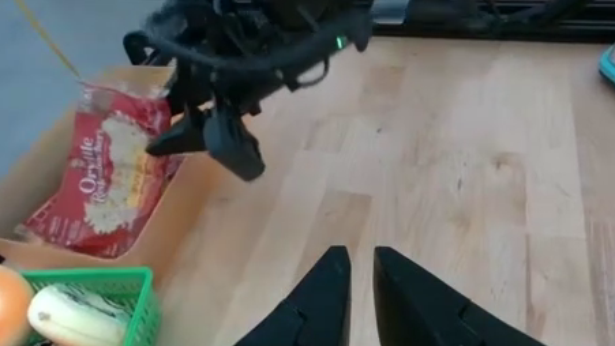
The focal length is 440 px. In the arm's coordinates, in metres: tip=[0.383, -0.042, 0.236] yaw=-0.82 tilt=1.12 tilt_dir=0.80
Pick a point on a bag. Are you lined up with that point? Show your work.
Bag: at (101, 168)
Where the gripper would land if lowered straight down: below the picture
Offset right in the picture ~ -0.227 m
Offset up in the picture ~ 0.231 m
Picture right, in the arm's axes = (cos(yaw), sin(yaw)) = (cos(-0.82), sin(-0.82)) = (0.682, -0.731)
Picture up, in the arm's axes = (-sin(yaw), cos(yaw)) = (0.731, 0.682)
Move = offset right * picture right + offset up * picture up = -0.227 * (0.682, -0.731) + 0.231 * (0.731, 0.682) = (0.014, 0.323) m
Target = tip + move = (0.383, -0.042) + (0.014, 0.323) = (0.397, 0.281) m
Distance to move = sqrt(0.014**2 + 0.323**2) = 0.323 m
Lined up (within 0.02 m)? 0.323 >= 0.02, so no
